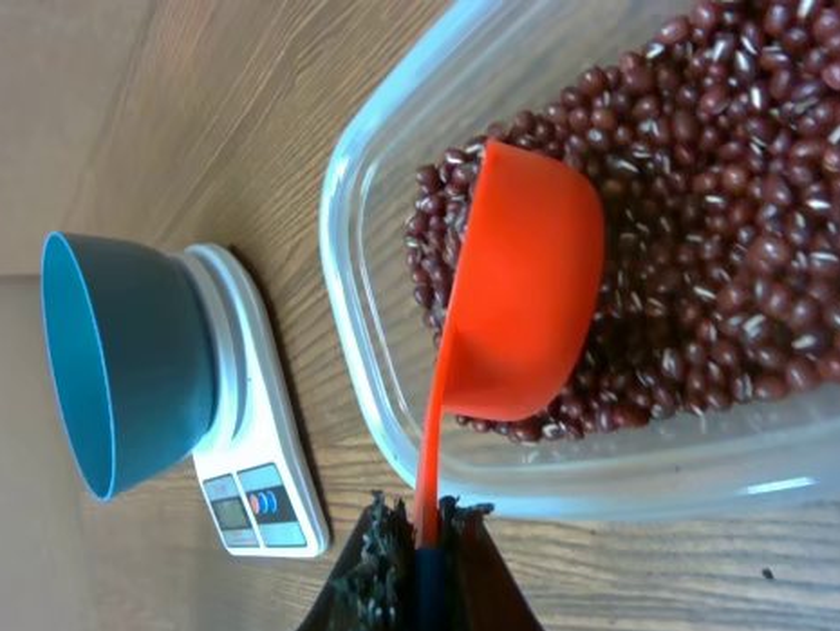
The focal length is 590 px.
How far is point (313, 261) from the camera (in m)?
0.335
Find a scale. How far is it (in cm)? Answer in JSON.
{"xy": [253, 476], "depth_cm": 38.1}
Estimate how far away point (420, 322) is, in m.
0.189
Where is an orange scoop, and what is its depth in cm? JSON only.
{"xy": [519, 322], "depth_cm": 11.1}
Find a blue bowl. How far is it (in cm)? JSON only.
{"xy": [125, 324], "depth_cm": 30.7}
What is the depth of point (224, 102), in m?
0.393
